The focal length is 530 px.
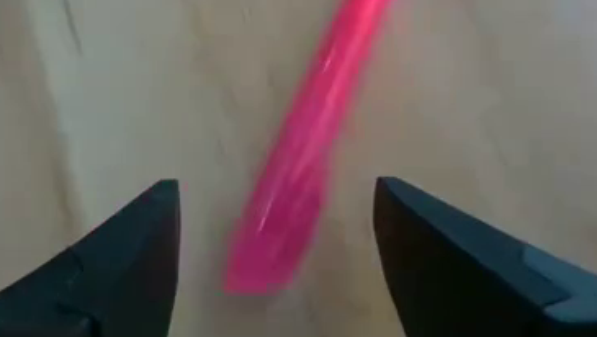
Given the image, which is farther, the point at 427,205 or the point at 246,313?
the point at 246,313

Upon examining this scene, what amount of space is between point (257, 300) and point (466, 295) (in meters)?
0.060

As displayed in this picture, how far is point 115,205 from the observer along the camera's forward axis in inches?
5.29

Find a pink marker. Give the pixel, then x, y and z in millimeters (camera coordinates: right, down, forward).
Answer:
[309, 128], at (2, -10, 126)

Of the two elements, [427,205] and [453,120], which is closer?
[427,205]

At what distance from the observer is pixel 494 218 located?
0.406ft

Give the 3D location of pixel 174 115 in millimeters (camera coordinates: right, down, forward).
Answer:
(-33, -14, 136)

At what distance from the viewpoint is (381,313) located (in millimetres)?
123

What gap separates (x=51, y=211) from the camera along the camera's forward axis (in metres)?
0.136

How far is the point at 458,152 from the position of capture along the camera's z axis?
0.127m

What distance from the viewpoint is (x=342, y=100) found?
0.425ft

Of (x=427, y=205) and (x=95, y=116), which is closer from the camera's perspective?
(x=427, y=205)

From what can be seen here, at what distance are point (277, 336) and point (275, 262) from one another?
0.053 feet

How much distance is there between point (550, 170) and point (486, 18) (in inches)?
1.50

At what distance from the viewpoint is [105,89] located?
0.140 metres

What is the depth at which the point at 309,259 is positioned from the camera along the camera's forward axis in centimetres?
12.7

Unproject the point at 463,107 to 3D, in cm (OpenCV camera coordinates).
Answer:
(3.8, -1.5, 12.8)

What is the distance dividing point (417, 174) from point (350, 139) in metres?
0.017
